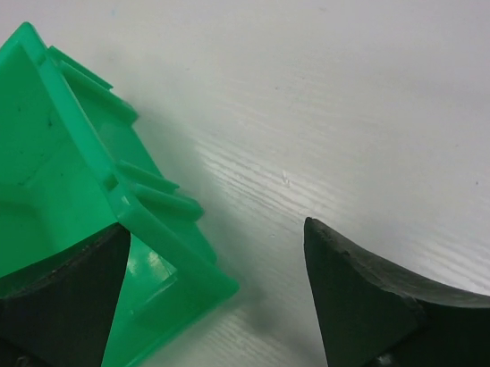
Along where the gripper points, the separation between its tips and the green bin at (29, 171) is 9.1 centimeters.
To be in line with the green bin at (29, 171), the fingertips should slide 13.9 centimeters to the left.
